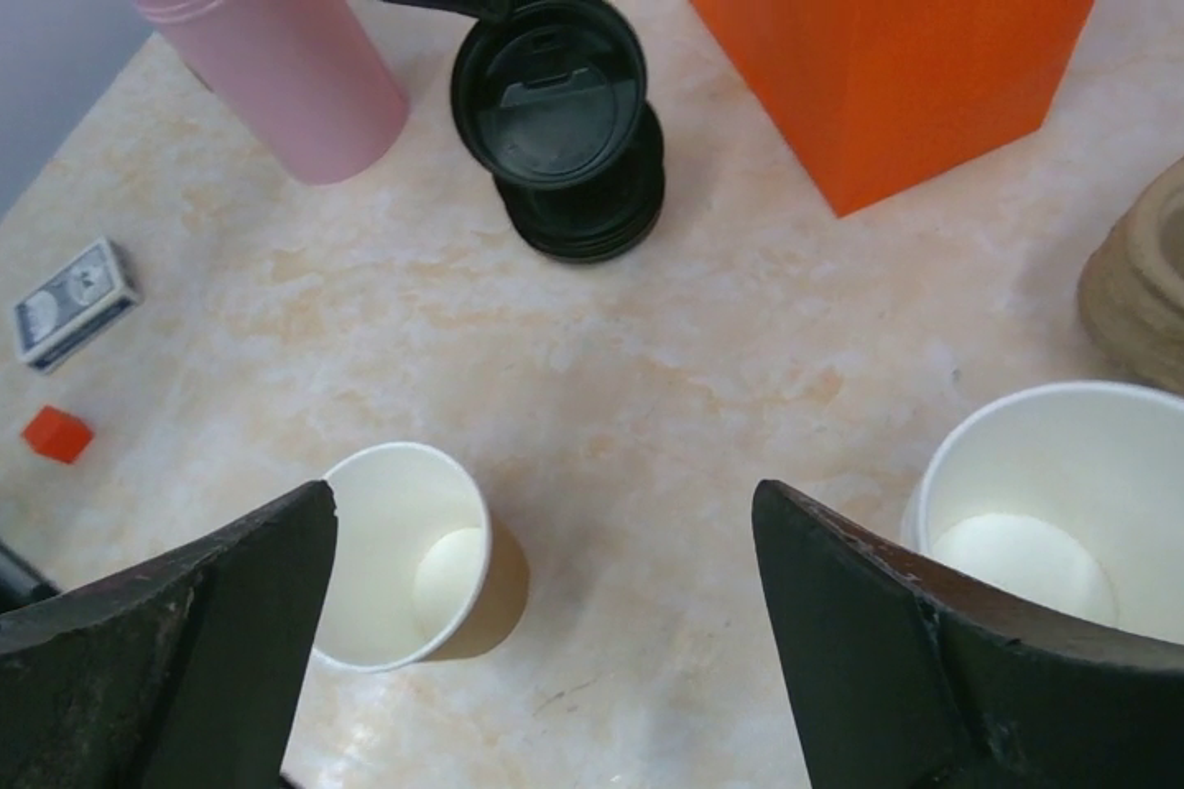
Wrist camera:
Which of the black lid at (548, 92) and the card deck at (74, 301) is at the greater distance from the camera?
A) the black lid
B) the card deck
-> B) the card deck
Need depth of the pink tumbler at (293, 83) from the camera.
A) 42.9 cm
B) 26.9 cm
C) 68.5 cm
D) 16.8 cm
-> A) 42.9 cm
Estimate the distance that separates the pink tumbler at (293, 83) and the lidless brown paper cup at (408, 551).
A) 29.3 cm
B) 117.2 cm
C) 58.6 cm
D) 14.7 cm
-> A) 29.3 cm
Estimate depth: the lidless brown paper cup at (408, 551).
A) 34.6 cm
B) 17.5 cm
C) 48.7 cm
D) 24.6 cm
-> A) 34.6 cm
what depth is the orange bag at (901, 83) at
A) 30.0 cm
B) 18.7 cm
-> A) 30.0 cm
